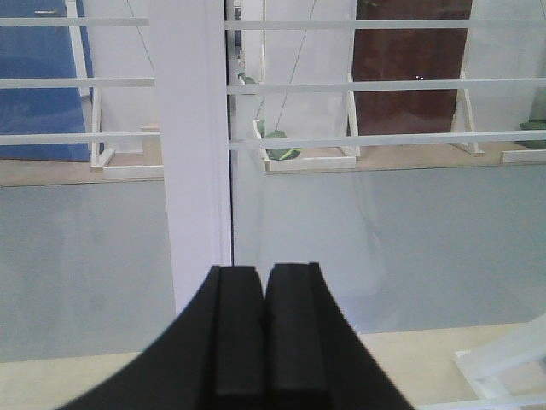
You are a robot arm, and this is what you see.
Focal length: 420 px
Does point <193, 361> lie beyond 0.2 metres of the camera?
No
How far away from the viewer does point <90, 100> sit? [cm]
48.6 centimetres
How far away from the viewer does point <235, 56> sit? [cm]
46.1 centimetres
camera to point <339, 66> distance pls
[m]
0.484 metres
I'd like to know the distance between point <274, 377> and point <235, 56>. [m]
0.425 metres
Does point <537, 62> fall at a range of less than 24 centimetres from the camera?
No
